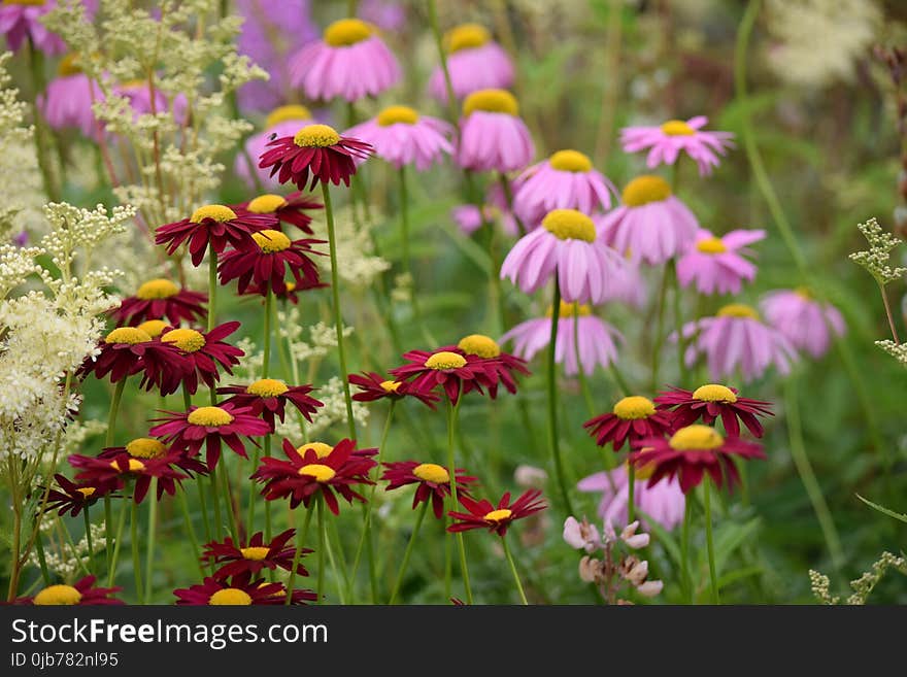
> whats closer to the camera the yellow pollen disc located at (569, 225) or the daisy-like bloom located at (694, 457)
It's the daisy-like bloom.
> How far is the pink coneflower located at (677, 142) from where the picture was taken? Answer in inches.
I'd say 35.2 inches.
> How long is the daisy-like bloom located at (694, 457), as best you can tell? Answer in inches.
Estimated 1.9 inches.
